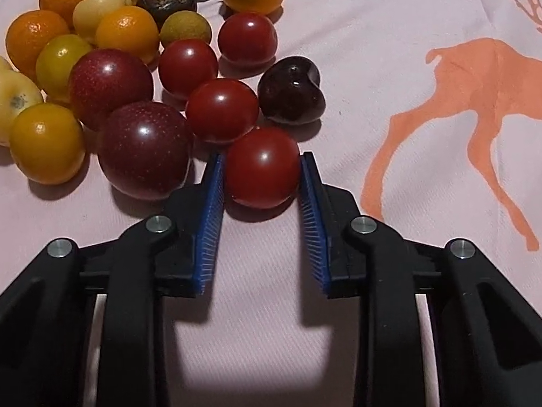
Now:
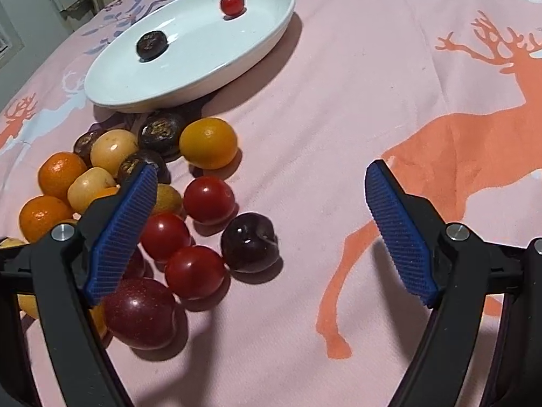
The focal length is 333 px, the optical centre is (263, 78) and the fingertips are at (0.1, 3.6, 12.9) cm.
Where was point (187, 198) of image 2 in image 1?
[225, 32]
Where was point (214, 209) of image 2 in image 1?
[257, 47]
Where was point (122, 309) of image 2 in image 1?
[133, 135]
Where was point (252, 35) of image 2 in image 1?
out of view
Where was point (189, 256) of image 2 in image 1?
[221, 89]
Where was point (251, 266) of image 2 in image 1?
[298, 113]
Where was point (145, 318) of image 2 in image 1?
[161, 151]
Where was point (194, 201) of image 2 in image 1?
[235, 34]
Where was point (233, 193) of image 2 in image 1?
[276, 38]
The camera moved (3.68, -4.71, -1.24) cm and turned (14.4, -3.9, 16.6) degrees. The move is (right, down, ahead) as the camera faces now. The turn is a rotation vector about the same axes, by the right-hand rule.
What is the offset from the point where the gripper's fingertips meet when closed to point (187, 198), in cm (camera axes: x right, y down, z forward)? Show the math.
Match in image 1: (225, 32)
Lens distortion: too large to triangulate
Depth by eye ~ 17.9 cm
Right of the camera ~ -4.3 cm
Down from the camera ~ 6.9 cm
Offset = (right, down, depth) - fingertips = (-4.3, 6.9, 17.9) - (0.1, 3.6, 12.9) = (-4.4, 3.3, 5.0) cm
If I closed now, would that point be between the fingertips? no
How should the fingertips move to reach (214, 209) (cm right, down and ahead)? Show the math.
Match in image 1: (257, 47)
Lens distortion: too large to triangulate
Depth by eye ~ 17.2 cm
Right of the camera ~ -2.7 cm
Down from the camera ~ 7.2 cm
Offset = (right, down, depth) - fingertips = (-2.7, 7.2, 17.2) - (0.1, 3.6, 12.9) = (-2.8, 3.6, 4.3) cm
If I closed now, would that point be between the fingertips? no
